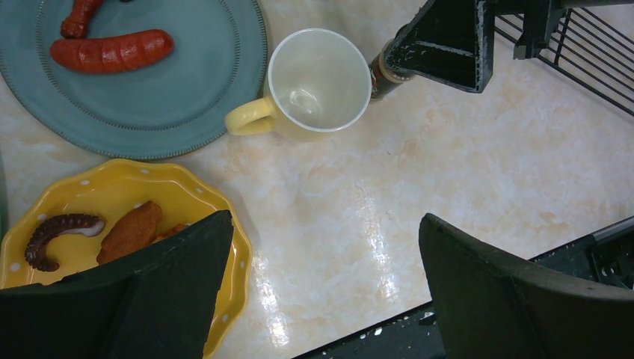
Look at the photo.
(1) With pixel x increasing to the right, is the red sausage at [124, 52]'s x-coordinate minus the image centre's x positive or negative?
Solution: negative
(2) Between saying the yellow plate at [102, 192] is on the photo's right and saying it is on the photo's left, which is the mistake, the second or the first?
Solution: the first
